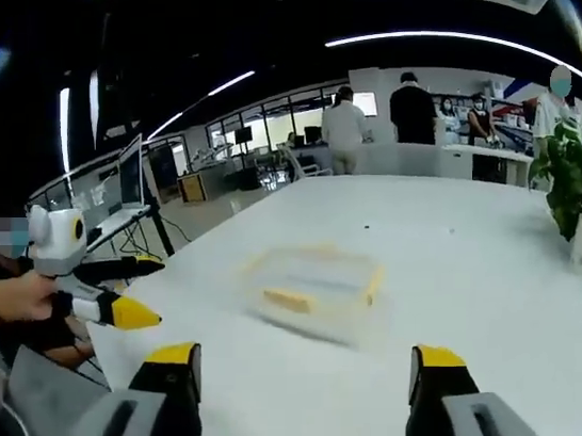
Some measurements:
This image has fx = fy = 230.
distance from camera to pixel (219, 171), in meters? 4.797
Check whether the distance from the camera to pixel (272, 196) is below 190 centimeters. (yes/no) Yes
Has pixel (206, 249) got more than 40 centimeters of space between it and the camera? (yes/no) Yes
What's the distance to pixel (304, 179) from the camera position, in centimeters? 116.9
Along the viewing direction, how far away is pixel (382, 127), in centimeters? 345.4
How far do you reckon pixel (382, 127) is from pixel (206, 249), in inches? 149.1
